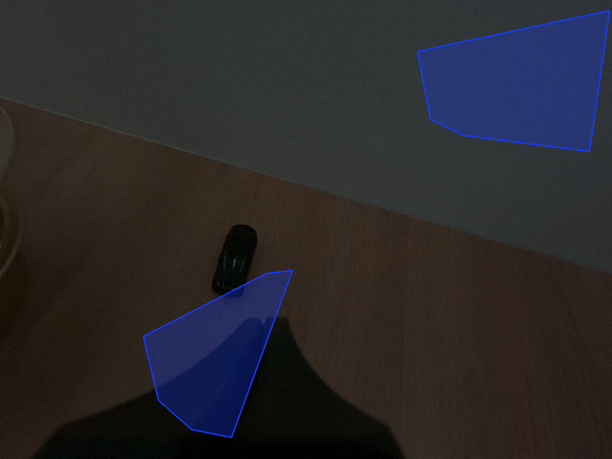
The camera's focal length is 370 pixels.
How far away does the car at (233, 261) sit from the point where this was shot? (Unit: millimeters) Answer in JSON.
{"value_mm": 314}
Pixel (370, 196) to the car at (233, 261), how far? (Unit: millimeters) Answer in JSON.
{"value_mm": 176}
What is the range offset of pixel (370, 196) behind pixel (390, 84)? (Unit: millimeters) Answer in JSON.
{"value_mm": 97}
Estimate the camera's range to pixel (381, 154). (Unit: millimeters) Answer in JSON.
{"value_mm": 368}
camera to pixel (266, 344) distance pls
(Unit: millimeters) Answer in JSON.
{"value_mm": 99}
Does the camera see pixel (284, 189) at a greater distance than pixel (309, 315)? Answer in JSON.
{"value": true}
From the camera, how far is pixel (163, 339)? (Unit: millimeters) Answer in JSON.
{"value_mm": 280}
